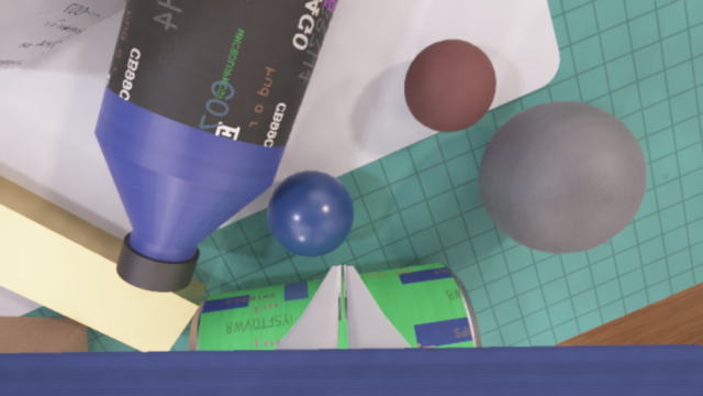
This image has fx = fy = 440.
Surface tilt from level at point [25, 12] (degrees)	90
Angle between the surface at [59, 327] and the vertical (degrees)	0
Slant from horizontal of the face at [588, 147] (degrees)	37
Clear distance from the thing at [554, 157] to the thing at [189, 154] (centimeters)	8
